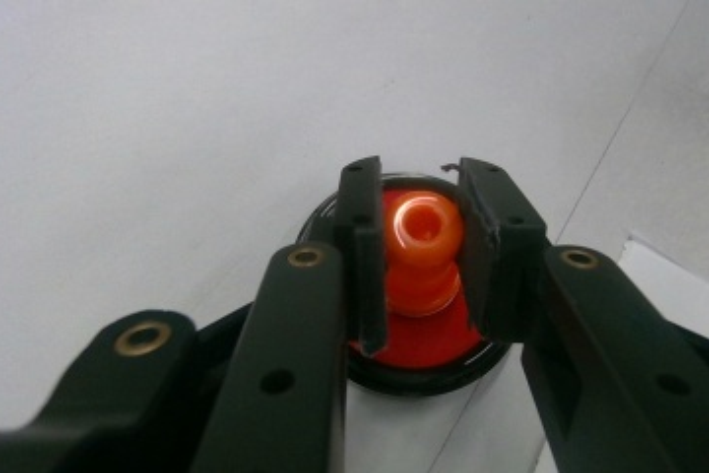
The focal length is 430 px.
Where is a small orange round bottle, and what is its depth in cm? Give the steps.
Pixel: (422, 221)
Edge pixels: (423, 192), (423, 316)
Span in pixels = 316 − 192 = 124 px
Real span ≈ 3.1 cm
Depth = focal length × real span ÷ span in pixels = 430 × 3.1 ÷ 124 = 10.8 cm
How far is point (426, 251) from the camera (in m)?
0.096
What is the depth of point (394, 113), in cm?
16.7
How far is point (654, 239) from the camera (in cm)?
14.9
